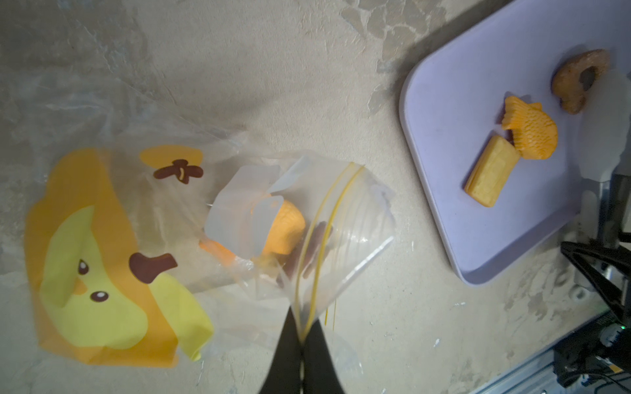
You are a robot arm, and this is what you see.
Compared with point x=180, y=113, is the lilac tray at x=454, y=113 closer to the camera? Return a boolean.
Answer: False
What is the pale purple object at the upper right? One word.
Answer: Tray
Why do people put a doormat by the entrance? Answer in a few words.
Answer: To wipe dirt off shoes
Give the depth of point x=165, y=253 relative to the camera. In cm, please. Digits only.
Answer: 15.5
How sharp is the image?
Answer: The image is somewhat soft and slightly blurry.
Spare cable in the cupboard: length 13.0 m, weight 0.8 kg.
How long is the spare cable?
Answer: The spare cable is 13.0 m long.
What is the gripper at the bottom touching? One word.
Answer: Bag
